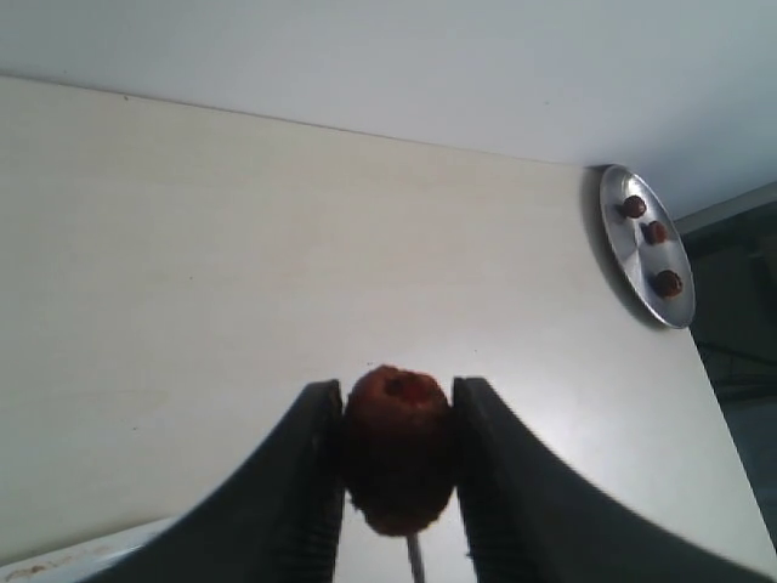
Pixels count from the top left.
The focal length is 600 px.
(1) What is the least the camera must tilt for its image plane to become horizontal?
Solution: around 48 degrees
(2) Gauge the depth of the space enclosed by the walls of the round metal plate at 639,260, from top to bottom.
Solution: around 12 mm
